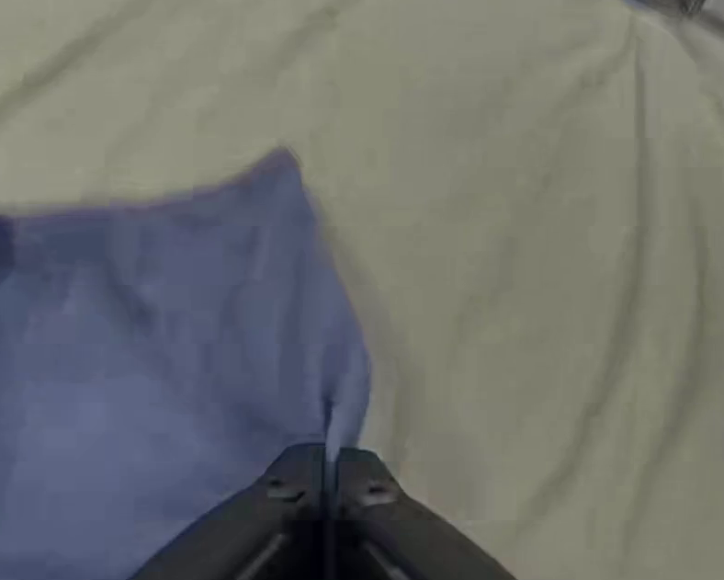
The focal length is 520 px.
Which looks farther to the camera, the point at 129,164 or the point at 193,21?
the point at 193,21

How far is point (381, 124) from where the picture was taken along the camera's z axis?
0.299 meters

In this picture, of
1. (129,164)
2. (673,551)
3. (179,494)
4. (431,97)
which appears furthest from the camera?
(431,97)

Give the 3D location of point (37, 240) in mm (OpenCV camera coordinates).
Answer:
(-129, -17, 181)

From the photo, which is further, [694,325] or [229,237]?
[694,325]

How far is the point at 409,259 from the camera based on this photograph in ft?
0.811

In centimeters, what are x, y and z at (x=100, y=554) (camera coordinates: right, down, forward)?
(-7.7, 8.2, 13.3)

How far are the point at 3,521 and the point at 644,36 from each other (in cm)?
68.3

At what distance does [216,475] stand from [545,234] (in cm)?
21.0

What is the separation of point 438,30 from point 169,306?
324 mm

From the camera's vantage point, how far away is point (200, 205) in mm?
219

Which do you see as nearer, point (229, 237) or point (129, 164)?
point (229, 237)

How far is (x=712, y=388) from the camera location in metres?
0.241

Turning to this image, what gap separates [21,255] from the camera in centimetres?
17.6

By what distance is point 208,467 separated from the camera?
154 millimetres

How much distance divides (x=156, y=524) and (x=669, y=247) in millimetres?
312

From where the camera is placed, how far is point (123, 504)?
143mm

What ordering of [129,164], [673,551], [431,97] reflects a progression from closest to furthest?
[673,551] < [129,164] < [431,97]

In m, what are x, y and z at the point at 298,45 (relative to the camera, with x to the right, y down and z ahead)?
(-0.044, -0.168, 0.331)

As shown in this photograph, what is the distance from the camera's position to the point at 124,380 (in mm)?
162

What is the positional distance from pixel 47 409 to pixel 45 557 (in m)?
0.049

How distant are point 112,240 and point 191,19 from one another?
0.224m

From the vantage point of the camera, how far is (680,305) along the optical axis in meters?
0.269
